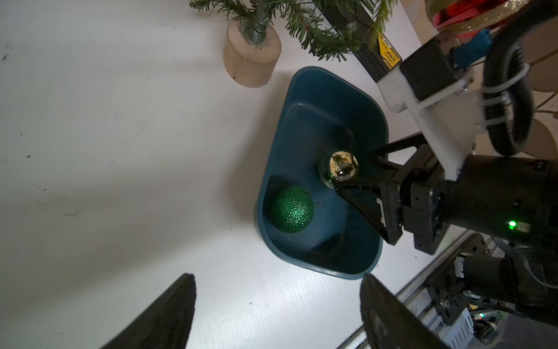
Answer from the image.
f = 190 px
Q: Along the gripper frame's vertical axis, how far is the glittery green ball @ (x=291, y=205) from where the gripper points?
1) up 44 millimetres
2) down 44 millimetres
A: 2) down 44 millimetres
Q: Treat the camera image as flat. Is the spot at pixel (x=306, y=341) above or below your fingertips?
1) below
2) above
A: 1) below
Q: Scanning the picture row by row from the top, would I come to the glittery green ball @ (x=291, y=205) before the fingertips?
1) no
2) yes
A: 2) yes
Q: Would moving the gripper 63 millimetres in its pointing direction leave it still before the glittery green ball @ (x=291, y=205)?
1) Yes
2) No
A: 1) Yes
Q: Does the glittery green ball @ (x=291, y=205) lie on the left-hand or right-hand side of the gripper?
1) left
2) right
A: 2) right
